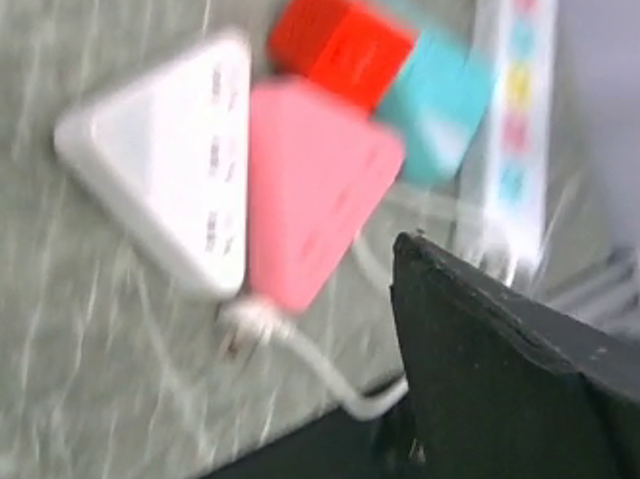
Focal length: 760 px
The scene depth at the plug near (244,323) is 44.0 centimetres.
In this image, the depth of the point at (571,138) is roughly 75.8 centimetres.
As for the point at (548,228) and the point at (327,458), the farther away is the point at (548,228).
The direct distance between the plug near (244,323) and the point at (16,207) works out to 14.6 centimetres.
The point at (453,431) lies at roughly 12.1 centimetres from the camera.
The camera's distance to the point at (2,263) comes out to 36.2 centimetres.
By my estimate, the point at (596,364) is 9.3 centimetres from the camera.
